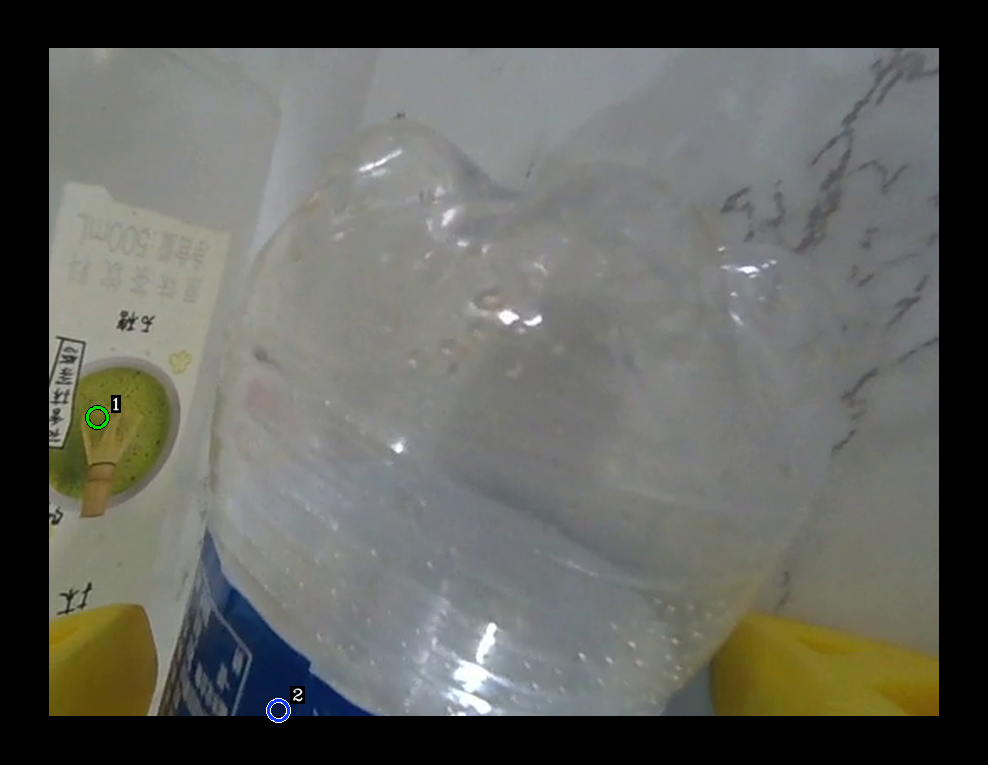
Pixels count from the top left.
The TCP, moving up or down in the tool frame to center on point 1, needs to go 0.7 in up.
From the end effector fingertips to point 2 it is 1.0 in.
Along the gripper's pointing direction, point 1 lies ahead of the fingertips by 1.3 in.
